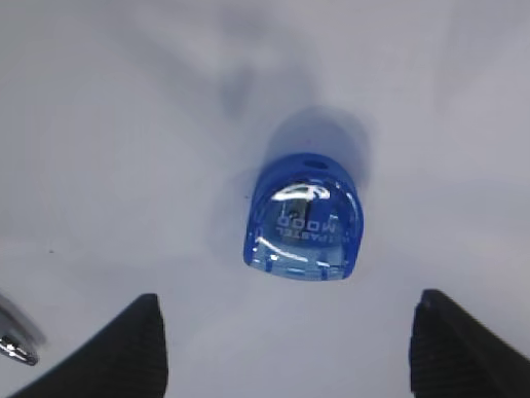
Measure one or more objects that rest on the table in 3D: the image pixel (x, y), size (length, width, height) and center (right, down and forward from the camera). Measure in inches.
1. blue plastic container: [305, 221]; [1.5, 1.4, 0.7]; [0.5, 0.2, 6.4] in

